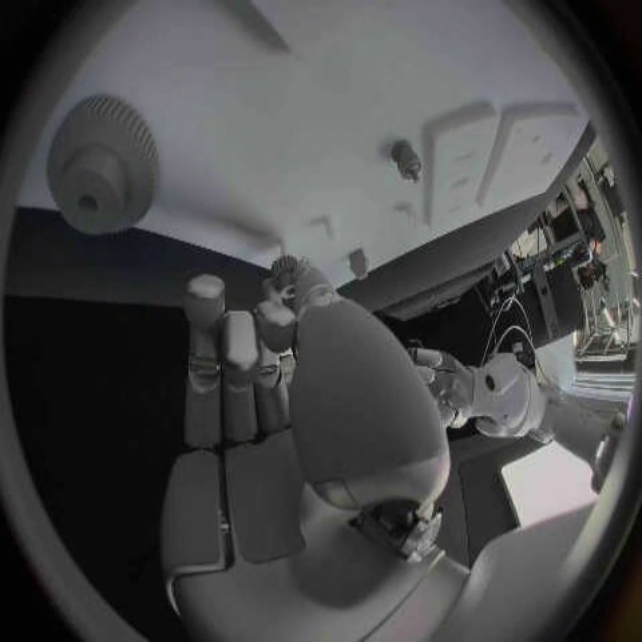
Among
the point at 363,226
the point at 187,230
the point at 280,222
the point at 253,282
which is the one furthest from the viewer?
the point at 253,282

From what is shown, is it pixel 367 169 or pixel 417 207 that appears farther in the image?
pixel 417 207

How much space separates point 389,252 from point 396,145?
0.144m

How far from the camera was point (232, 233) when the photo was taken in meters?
0.116

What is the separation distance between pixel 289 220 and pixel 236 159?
0.187 ft

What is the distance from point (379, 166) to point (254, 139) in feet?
0.249

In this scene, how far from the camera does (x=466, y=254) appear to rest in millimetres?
314

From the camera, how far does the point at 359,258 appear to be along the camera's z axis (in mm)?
192

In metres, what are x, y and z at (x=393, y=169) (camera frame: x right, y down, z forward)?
(0.052, -0.080, 0.098)

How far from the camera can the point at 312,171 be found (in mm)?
92

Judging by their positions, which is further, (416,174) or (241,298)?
(241,298)

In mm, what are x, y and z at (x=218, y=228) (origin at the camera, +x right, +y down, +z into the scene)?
(-67, -50, 107)

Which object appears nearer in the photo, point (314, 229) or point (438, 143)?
point (438, 143)

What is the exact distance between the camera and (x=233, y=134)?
59 millimetres

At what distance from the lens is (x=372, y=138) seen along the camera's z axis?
77mm

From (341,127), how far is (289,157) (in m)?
0.029

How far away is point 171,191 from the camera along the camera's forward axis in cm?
6.9

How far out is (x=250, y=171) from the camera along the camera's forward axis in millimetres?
80

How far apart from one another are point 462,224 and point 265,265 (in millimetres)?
246

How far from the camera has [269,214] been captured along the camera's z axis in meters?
0.113

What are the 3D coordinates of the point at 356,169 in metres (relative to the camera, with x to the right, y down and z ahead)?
(0.025, -0.074, 0.096)

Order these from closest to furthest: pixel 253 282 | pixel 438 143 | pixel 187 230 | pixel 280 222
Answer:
pixel 438 143
pixel 187 230
pixel 280 222
pixel 253 282
